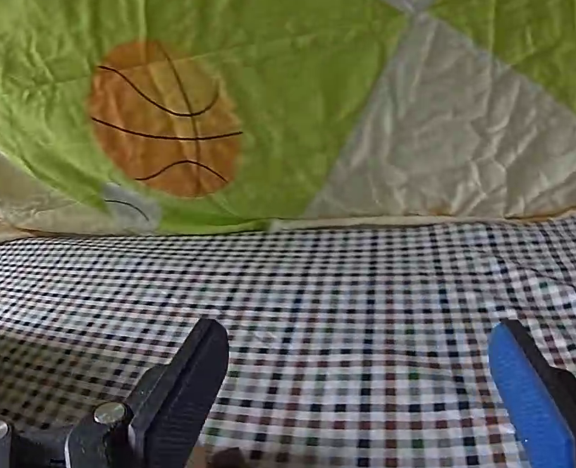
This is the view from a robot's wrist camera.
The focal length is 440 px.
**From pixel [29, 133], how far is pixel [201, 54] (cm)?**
22.0 centimetres

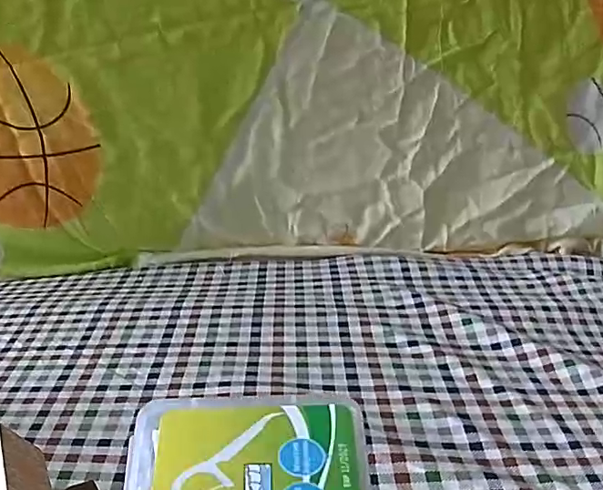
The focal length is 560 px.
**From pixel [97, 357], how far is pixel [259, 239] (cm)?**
17.8 centimetres

